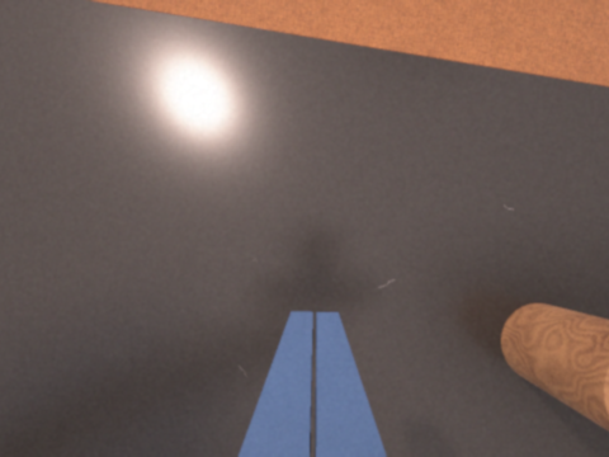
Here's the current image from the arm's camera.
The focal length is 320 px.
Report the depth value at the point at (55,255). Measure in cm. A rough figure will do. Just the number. 20
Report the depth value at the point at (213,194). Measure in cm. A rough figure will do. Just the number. 20
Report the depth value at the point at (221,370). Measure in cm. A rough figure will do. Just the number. 19
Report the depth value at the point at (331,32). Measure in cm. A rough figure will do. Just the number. 115
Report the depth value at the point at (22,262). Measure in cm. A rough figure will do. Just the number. 20
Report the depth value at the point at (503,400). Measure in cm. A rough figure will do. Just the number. 18
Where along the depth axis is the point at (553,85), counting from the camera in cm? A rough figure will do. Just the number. 19
